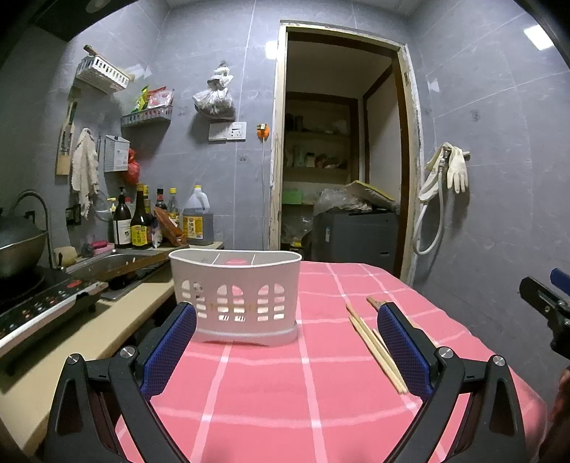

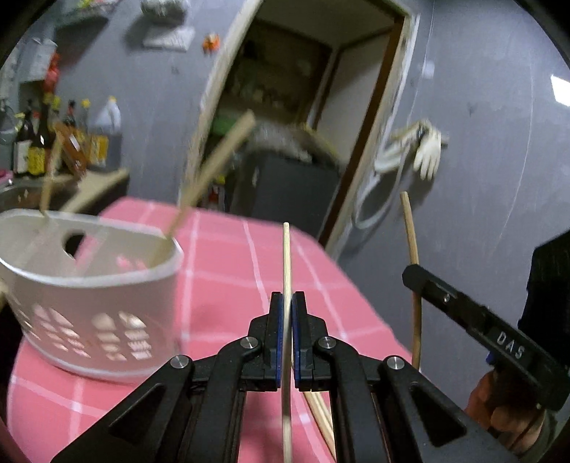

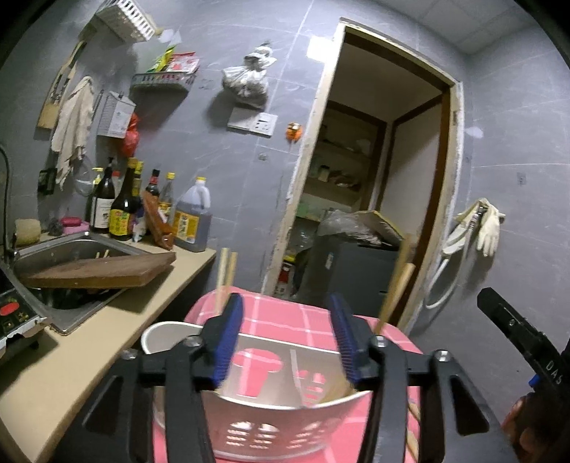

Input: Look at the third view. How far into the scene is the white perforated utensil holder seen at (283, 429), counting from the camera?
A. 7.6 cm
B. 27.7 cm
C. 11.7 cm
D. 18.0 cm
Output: C
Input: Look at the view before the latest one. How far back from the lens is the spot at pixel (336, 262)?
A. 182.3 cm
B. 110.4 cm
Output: B
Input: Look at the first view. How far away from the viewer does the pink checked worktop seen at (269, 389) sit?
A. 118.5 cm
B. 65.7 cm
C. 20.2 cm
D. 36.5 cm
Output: C
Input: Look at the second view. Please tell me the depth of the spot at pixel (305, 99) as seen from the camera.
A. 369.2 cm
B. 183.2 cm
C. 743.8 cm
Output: B
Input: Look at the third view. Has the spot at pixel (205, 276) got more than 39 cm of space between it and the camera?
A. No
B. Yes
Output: B
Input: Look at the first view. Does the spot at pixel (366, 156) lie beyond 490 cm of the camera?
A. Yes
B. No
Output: B
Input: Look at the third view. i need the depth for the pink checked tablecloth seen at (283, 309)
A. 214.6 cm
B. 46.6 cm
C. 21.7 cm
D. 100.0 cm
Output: B
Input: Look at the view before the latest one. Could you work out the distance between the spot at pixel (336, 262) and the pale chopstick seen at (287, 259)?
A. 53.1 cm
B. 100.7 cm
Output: B
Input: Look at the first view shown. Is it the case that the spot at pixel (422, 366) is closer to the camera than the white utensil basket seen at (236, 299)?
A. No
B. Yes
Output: B
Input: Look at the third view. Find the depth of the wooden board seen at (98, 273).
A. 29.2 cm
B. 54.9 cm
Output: A
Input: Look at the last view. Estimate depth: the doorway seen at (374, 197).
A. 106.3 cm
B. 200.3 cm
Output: B
